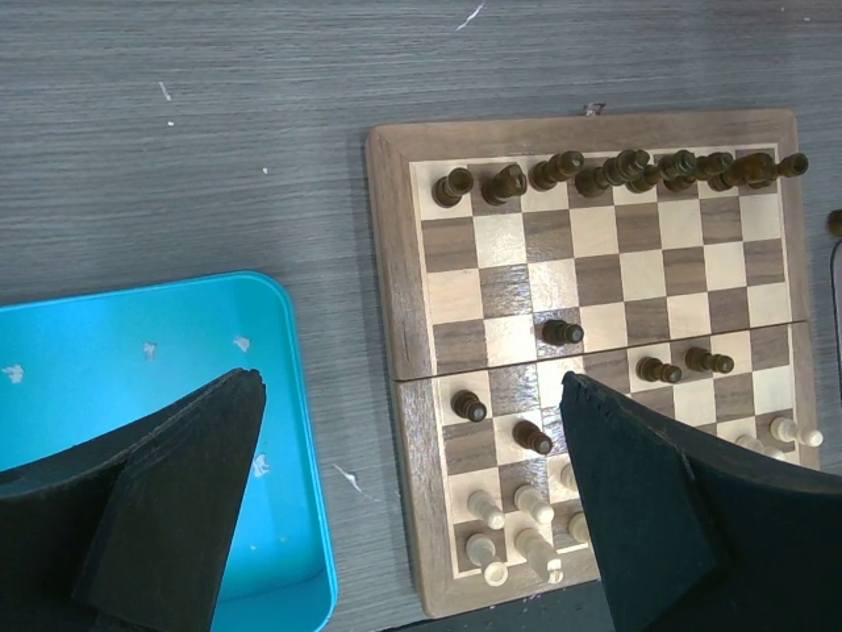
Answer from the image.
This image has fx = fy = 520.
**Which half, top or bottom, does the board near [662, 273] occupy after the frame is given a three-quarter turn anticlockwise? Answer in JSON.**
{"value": "bottom"}

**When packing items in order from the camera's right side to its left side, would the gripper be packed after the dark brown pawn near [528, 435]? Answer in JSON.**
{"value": "yes"}

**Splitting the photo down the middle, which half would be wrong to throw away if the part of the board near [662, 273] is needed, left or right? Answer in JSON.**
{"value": "right"}

